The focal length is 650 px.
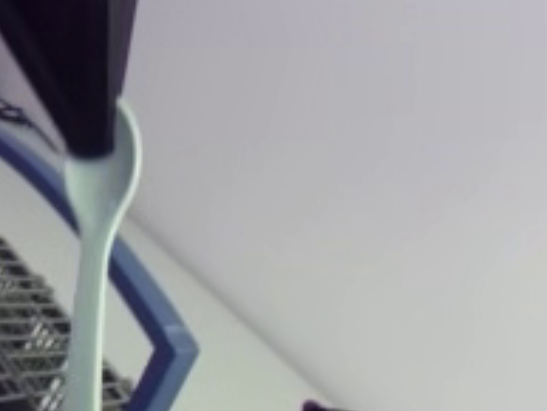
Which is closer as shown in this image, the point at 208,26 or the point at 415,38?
the point at 415,38

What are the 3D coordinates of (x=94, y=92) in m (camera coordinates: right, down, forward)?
(-0.047, -0.031, 0.168)

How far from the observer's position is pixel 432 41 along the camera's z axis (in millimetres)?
780

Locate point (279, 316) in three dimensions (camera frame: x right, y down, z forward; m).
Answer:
(0.009, 0.146, 0.854)

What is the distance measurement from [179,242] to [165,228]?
0.033 m

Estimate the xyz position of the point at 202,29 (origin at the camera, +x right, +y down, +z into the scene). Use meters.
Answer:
(-0.098, -0.262, 0.932)

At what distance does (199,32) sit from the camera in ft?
3.074

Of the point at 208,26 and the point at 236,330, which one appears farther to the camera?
the point at 208,26

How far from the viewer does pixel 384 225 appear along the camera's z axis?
798 millimetres

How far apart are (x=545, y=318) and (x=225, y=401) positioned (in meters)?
0.382

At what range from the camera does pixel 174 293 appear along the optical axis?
81.5cm

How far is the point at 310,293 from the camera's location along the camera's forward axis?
0.837 m

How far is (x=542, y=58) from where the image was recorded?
0.716m

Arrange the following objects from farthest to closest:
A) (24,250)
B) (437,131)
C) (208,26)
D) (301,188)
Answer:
(208,26)
(301,188)
(437,131)
(24,250)

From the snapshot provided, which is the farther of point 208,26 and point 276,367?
point 208,26

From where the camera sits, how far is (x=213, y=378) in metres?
0.679

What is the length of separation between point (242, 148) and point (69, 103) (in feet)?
2.390

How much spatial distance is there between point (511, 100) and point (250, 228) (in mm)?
387

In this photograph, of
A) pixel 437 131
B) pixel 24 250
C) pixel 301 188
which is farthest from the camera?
pixel 301 188

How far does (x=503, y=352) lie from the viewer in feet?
2.359

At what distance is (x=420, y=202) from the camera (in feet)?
2.552

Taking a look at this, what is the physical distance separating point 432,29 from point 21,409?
67.2 centimetres

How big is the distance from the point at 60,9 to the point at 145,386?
0.504ft
